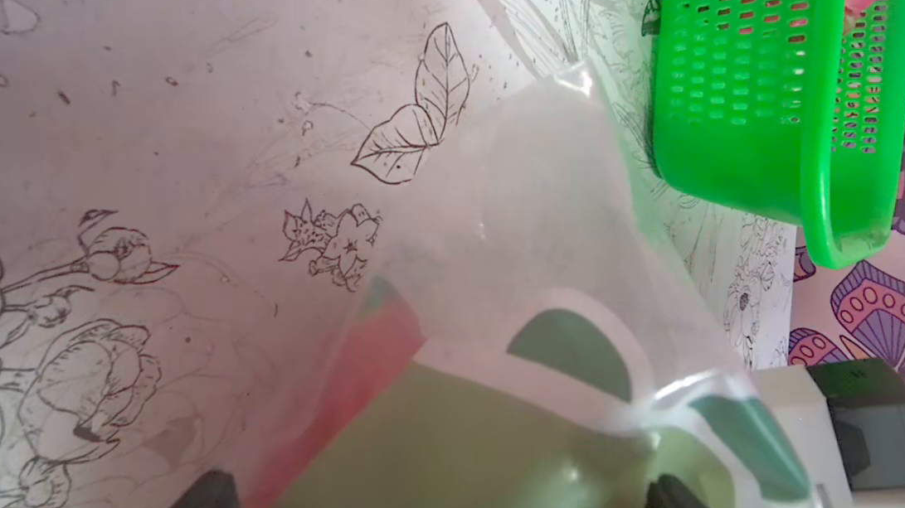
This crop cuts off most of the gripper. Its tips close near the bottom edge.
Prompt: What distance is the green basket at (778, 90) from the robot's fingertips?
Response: 25.3cm

